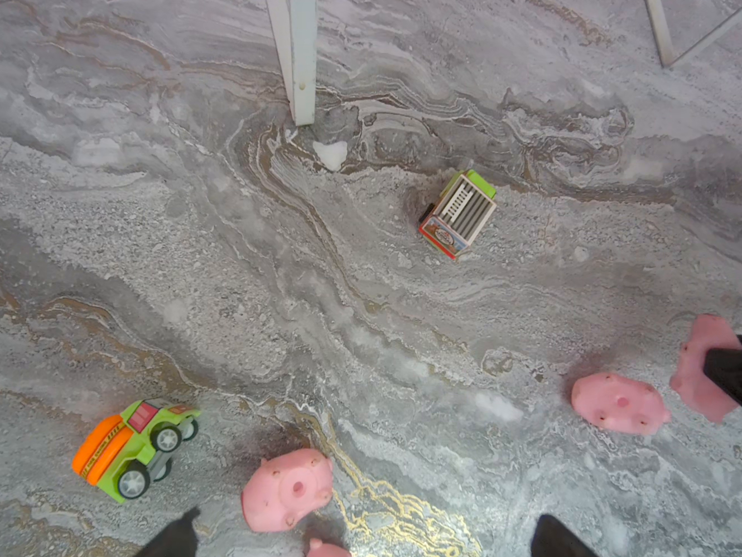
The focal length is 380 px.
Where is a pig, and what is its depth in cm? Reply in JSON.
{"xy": [615, 401], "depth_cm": 22.0}
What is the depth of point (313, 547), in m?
0.19
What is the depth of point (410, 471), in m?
0.22
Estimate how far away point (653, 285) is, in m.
0.27
